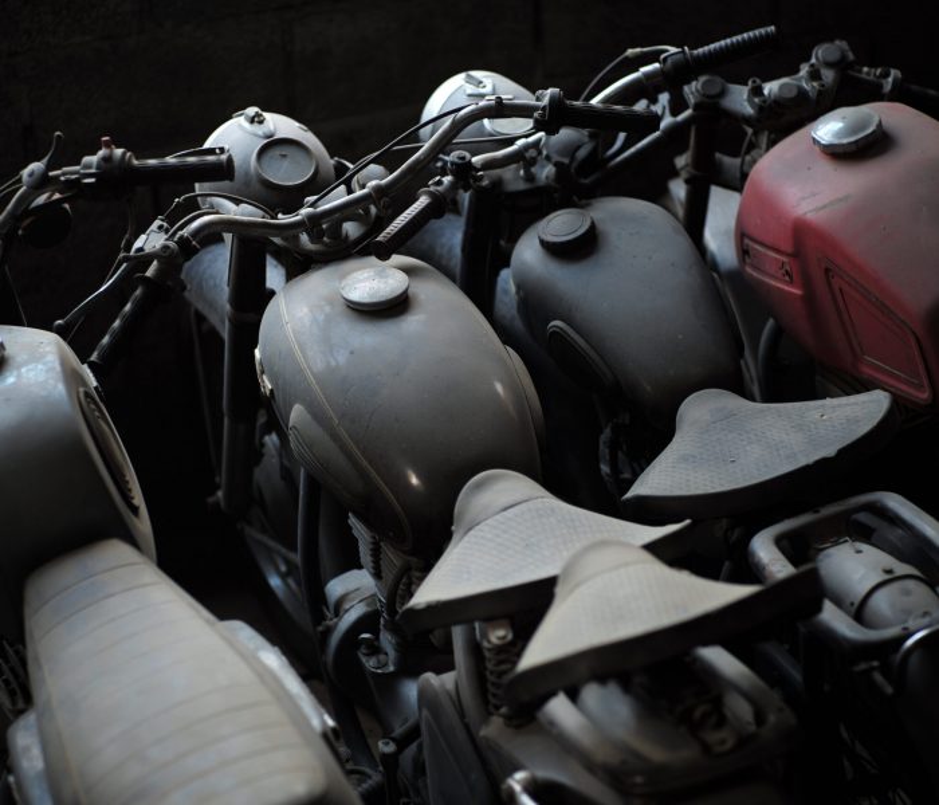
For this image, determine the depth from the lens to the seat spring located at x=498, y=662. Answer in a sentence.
The estimated depth of the seat spring located at x=498, y=662 from the camera is 68.4in.
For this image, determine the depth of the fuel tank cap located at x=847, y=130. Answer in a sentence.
The estimated depth of the fuel tank cap located at x=847, y=130 from the camera is 85.6in.
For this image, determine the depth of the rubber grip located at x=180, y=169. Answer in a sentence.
The estimated depth of the rubber grip located at x=180, y=169 from the camera is 81.3in.
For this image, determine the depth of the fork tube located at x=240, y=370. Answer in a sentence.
The estimated depth of the fork tube located at x=240, y=370 from the camera is 93.0in.
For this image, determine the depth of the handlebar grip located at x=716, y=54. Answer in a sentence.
The estimated depth of the handlebar grip located at x=716, y=54 from the camera is 91.1in.
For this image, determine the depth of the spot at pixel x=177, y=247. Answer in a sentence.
The estimated depth of the spot at pixel x=177, y=247 from the camera is 79.7in.
